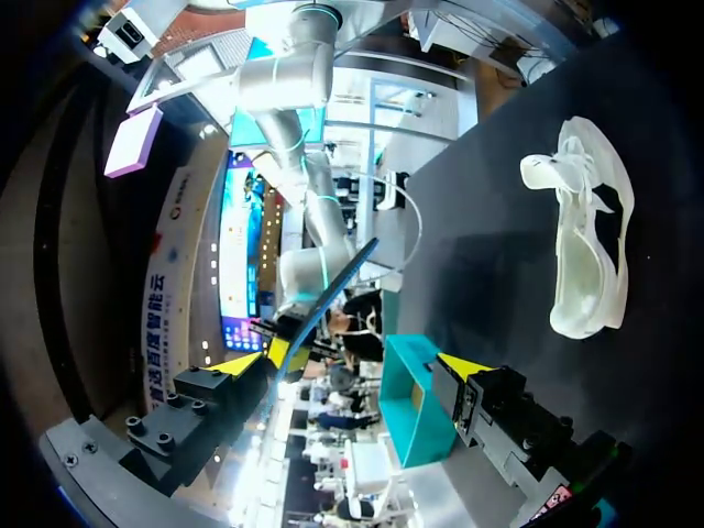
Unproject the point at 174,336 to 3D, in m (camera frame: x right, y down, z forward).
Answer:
(-4.226, 1.601, 4.259)

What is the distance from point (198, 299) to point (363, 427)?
199.58 inches

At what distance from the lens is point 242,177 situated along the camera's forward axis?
18.388 feet

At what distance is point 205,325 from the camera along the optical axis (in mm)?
5452

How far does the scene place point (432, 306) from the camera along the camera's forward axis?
2.452 feet

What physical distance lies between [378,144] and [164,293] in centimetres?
585.2

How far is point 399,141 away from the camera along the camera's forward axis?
336.5 centimetres

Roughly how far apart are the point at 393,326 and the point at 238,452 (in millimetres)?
6571

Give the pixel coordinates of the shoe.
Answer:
[589, 243]

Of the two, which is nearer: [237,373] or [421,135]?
[237,373]

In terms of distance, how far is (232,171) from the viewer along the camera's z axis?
550.2cm

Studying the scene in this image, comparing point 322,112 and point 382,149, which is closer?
point 322,112

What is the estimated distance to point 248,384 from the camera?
0.08 m

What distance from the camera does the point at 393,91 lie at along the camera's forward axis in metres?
2.28

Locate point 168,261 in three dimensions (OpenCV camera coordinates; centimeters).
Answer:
(-419.5, -19.0, 419.4)

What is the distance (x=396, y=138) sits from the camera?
3555mm

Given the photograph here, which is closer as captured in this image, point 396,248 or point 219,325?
point 396,248

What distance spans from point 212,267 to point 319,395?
176.49 inches
